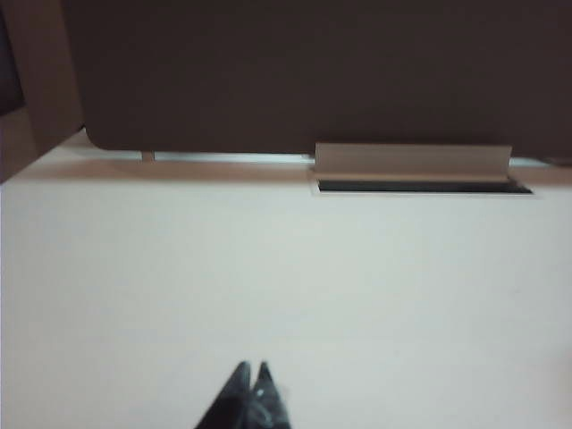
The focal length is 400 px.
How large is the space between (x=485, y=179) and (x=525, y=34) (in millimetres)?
252

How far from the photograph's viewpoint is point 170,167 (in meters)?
0.76

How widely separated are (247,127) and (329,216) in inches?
10.50

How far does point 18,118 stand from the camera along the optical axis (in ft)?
10.13

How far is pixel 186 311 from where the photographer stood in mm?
401

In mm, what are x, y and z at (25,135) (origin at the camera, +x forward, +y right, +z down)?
(3064, -2017, -603)

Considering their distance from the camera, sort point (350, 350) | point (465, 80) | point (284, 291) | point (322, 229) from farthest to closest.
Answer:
point (465, 80), point (322, 229), point (284, 291), point (350, 350)

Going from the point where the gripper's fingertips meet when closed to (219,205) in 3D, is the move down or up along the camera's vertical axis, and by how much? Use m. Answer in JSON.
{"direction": "up", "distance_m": 0.054}

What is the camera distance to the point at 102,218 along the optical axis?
0.57 m

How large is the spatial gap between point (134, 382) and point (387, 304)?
24.6cm

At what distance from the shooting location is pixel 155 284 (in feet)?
1.43

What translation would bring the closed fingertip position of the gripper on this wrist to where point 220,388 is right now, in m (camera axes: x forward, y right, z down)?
(0.226, -0.049, 0.098)

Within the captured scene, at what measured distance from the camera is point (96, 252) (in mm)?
490

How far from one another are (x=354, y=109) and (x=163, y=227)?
40.4 cm

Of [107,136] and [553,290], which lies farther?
[107,136]

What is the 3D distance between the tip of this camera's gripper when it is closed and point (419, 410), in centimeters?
26.1

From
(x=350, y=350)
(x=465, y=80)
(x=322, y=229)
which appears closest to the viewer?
(x=350, y=350)

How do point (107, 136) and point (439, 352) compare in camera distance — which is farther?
point (107, 136)

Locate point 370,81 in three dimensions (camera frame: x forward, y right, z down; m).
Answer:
(0.719, 0.136, -0.237)

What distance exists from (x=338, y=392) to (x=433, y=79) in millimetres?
591

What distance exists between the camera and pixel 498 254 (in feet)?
1.71

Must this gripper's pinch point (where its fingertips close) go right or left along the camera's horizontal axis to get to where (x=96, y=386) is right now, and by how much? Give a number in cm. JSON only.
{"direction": "left", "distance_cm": 14.4}

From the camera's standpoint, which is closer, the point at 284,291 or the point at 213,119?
the point at 284,291

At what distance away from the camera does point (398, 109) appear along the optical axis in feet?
2.44

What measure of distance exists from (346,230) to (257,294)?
0.607 feet

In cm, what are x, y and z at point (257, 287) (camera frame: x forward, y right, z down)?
(44.0, -3.9, 7.8)

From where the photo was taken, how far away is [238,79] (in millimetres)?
711
